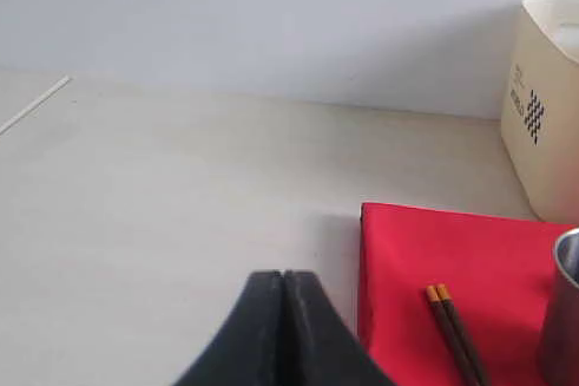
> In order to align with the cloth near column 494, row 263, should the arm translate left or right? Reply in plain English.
Relative to my fingers, the cloth near column 494, row 263 is on my right.
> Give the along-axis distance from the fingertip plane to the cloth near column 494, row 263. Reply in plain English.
The axial distance from the jaws to the cloth near column 494, row 263 is 24.8 centimetres.
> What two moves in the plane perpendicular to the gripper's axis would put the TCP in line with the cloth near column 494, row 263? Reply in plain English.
The alignment correction needed for the cloth near column 494, row 263 in the gripper's frame is 14.4 centimetres to the right and 13.6 centimetres down.
